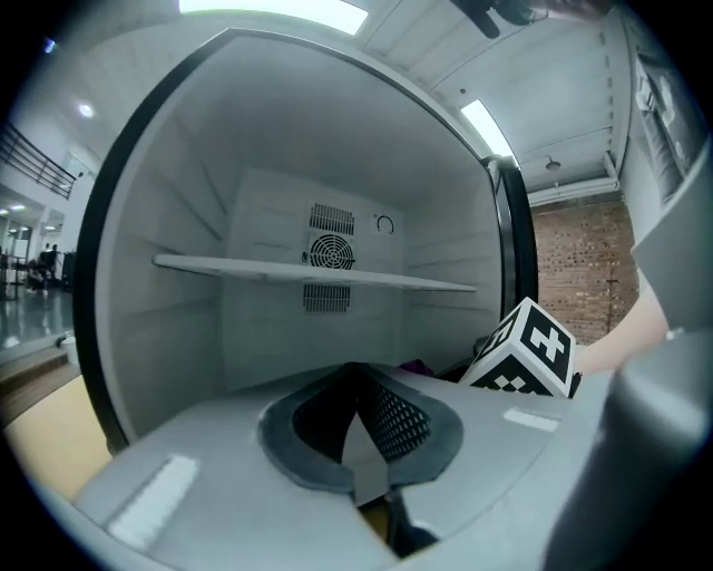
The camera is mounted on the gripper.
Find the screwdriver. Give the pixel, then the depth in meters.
Not in this picture
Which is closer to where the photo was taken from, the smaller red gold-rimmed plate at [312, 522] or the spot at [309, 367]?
Can't see any smaller red gold-rimmed plate
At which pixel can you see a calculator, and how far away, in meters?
Can't see any calculator
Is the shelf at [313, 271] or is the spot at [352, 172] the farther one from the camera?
The spot at [352, 172]
